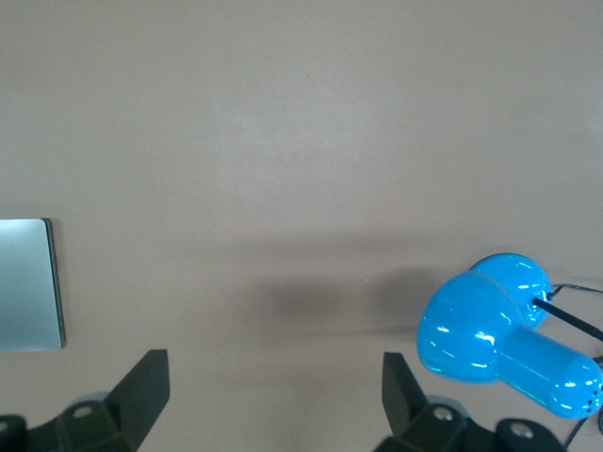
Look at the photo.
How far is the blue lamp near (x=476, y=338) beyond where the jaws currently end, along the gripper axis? 160 millimetres
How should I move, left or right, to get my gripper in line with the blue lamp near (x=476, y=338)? right
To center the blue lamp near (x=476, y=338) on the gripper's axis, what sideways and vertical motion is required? 170 millimetres to the right, then 61 millimetres down
